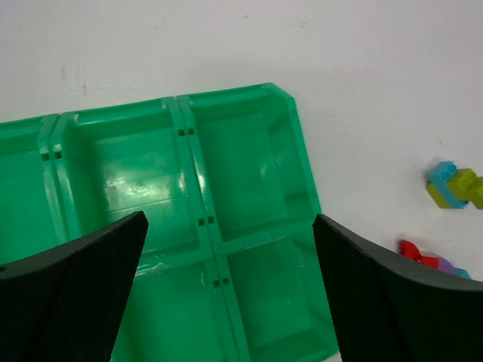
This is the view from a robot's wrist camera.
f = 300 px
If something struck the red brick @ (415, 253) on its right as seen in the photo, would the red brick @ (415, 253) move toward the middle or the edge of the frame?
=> the middle
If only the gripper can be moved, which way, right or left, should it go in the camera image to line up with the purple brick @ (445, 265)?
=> right
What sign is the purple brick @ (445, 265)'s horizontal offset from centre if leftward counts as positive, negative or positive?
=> negative
